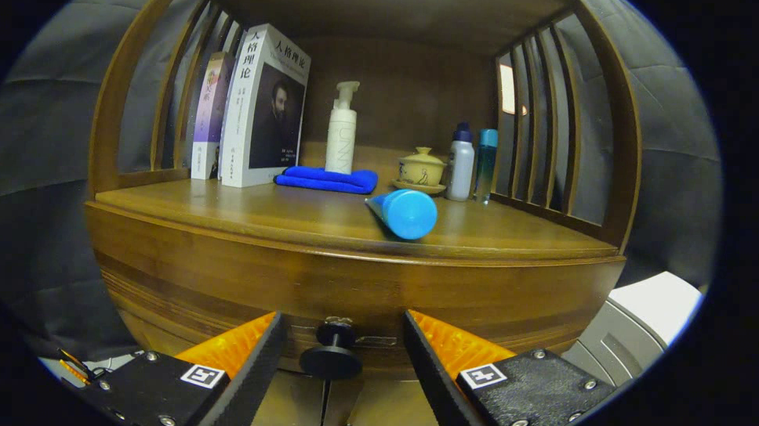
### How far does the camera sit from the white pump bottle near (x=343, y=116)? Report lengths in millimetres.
378

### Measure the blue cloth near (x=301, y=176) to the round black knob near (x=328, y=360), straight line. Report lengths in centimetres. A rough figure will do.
29

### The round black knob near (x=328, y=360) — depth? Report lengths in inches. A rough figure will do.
4

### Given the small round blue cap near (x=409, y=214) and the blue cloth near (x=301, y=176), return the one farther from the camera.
blue cloth

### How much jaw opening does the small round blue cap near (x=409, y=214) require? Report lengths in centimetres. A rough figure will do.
3

